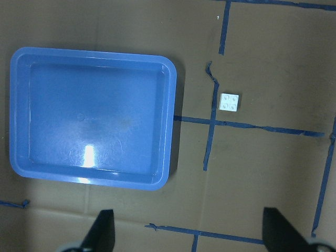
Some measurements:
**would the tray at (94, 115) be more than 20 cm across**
Yes

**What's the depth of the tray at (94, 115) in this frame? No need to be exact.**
Around 51 cm

